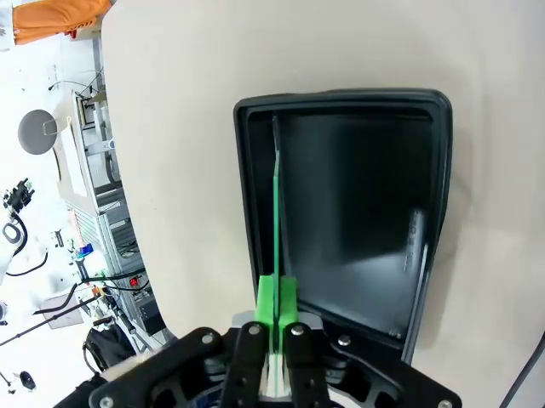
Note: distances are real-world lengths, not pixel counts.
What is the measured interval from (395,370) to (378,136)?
13.1 centimetres

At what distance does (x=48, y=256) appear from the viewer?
1806mm

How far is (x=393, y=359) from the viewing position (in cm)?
8.9

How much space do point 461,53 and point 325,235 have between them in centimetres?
15.3

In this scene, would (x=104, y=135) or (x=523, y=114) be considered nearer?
(x=523, y=114)

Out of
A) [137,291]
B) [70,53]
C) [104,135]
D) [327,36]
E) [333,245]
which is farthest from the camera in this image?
[70,53]

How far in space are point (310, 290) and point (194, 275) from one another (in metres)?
0.20

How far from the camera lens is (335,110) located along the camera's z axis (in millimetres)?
170

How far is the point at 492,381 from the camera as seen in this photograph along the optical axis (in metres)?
0.15

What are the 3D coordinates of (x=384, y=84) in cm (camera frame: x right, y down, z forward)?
(6.5, -7.4, 15.8)

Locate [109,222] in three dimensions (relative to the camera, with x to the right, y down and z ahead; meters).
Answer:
(-0.772, 0.045, 1.309)

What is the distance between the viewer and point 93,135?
2.00 m

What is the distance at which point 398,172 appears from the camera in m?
0.17

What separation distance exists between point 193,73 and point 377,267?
0.23 m

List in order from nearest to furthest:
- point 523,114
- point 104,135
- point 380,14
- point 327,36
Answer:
point 523,114
point 380,14
point 327,36
point 104,135

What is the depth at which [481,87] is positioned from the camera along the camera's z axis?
0.12 m

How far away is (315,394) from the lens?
0.07 m

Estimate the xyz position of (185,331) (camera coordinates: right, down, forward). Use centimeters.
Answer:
(-15.3, 21.0, 49.7)

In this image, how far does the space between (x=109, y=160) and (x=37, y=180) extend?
3.021 feet

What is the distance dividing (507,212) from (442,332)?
0.317ft

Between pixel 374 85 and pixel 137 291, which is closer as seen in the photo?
pixel 374 85

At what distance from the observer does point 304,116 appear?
19.8 centimetres

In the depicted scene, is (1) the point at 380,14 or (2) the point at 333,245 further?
(2) the point at 333,245
